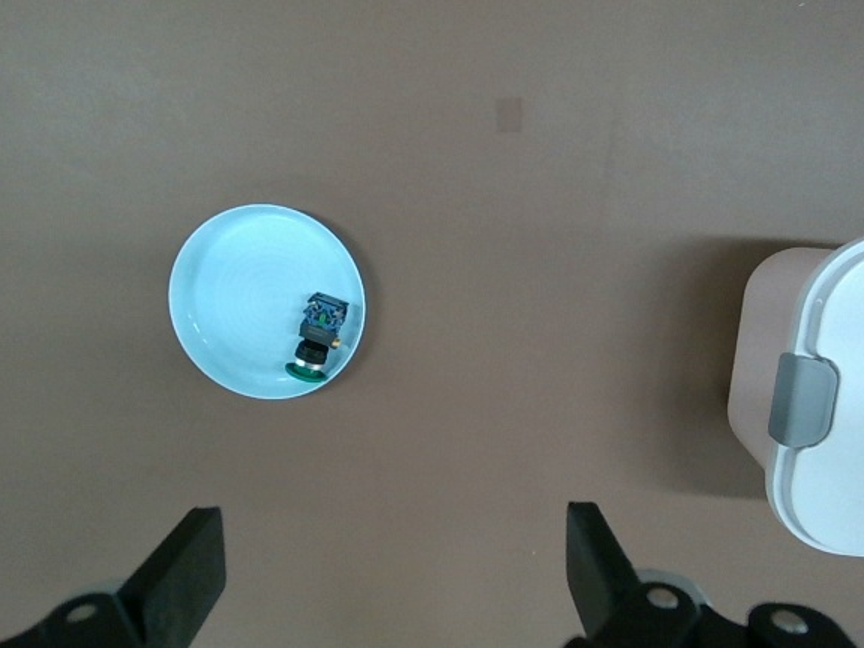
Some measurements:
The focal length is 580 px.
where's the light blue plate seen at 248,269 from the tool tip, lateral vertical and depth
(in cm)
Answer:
You'd move 16.6 cm to the left, 5.2 cm up and 38.7 cm forward.
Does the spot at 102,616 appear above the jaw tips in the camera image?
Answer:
No.
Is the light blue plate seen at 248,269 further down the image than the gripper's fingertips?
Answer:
No.
